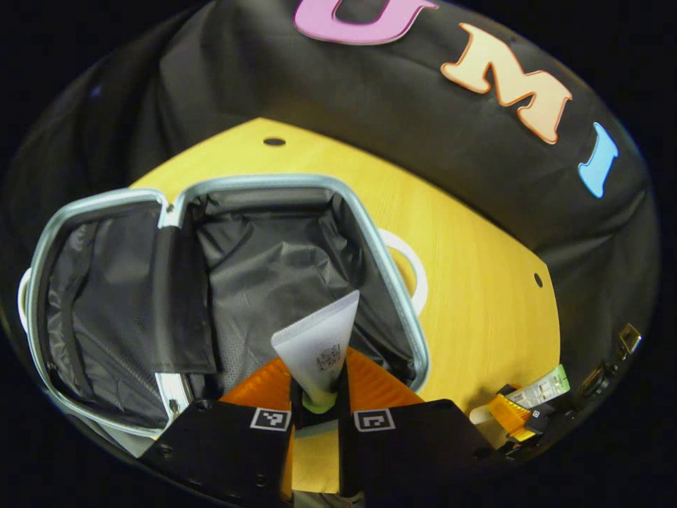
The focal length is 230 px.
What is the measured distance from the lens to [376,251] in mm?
257

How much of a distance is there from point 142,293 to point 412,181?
1.924ft

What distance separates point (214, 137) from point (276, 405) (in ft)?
2.009

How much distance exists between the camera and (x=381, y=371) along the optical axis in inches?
4.17

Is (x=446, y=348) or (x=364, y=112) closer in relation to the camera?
(x=446, y=348)

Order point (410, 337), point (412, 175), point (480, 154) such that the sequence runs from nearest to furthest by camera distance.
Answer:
point (410, 337), point (480, 154), point (412, 175)

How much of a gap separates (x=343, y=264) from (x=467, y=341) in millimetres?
255

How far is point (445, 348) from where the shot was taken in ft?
0.933

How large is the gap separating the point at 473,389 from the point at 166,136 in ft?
3.546

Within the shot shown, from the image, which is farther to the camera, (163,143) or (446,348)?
(163,143)

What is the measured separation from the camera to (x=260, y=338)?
216 millimetres

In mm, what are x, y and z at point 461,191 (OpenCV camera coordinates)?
(319, -182, 500)

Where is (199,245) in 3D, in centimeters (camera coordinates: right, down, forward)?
(-17.6, -1.2, 24.9)

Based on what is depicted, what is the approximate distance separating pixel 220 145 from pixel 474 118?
0.571 meters

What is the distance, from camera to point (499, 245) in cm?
50.0

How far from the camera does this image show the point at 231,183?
0.258 meters

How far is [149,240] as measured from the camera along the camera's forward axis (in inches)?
8.39

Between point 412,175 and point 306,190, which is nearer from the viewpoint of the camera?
point 306,190

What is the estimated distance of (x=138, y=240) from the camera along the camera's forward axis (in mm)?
207

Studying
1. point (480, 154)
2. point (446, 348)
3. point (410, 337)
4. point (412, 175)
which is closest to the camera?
point (410, 337)

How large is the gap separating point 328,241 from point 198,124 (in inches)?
24.24

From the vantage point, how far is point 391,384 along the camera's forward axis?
9.1 cm

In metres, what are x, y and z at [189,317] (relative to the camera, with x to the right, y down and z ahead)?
(-0.144, 0.070, 0.176)
